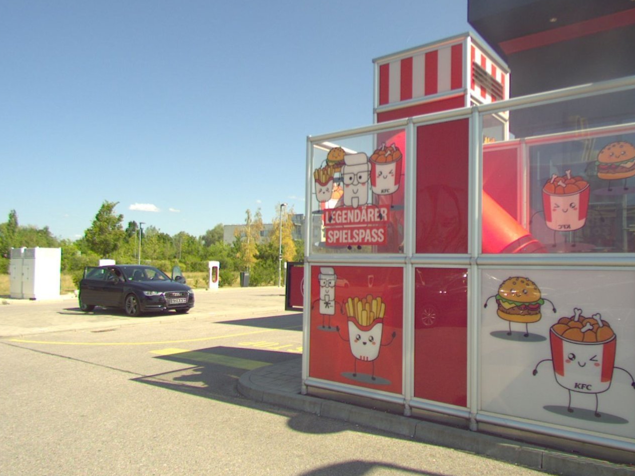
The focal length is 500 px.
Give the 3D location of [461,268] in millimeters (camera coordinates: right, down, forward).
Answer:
(1176, 240, 3981)

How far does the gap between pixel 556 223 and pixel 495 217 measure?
94 cm

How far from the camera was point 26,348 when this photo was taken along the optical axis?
895cm

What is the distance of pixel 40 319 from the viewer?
13809 mm

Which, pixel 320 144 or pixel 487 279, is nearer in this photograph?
pixel 487 279

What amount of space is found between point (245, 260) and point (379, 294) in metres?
57.5

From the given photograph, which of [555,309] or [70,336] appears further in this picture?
[70,336]

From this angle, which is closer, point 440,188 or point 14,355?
point 440,188

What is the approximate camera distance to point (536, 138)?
12.8 ft

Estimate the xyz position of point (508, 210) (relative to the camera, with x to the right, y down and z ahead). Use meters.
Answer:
(1.50, -0.20, 3.81)

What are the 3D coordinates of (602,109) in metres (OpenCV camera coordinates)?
(1.99, -0.87, 3.37)

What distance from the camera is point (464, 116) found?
13.2ft

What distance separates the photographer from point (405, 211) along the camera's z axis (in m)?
4.57

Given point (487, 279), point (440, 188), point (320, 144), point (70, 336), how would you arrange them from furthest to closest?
point (70, 336) → point (320, 144) → point (440, 188) → point (487, 279)

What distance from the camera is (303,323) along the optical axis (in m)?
12.4

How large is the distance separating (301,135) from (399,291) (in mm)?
1748

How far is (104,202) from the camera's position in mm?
37055

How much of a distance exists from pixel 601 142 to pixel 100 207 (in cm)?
3713

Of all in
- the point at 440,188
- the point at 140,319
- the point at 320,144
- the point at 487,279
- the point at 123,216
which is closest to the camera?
the point at 487,279

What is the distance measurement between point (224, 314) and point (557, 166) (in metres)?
11.6

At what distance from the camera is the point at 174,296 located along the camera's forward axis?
1433cm

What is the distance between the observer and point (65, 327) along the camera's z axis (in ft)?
37.5

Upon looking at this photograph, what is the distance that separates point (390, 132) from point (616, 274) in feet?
8.46
